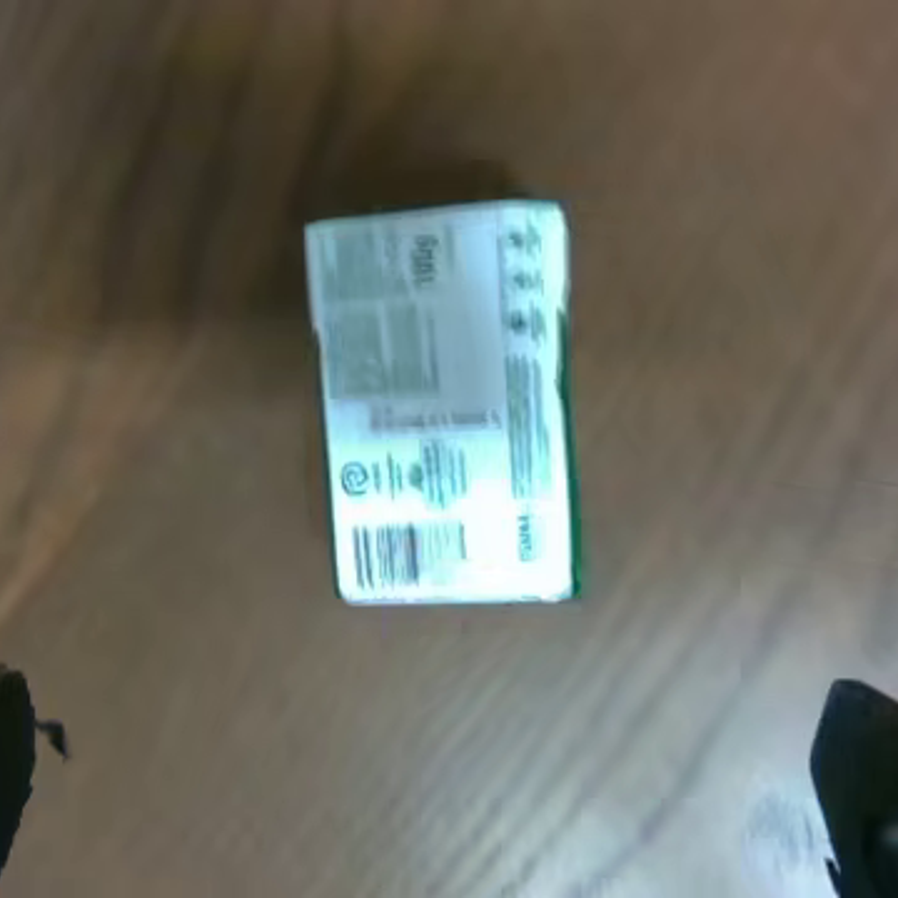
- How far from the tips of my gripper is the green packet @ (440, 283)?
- It measures 104 millimetres.
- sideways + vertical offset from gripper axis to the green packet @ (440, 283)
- You'd move 5 millimetres to the right and 31 millimetres up.
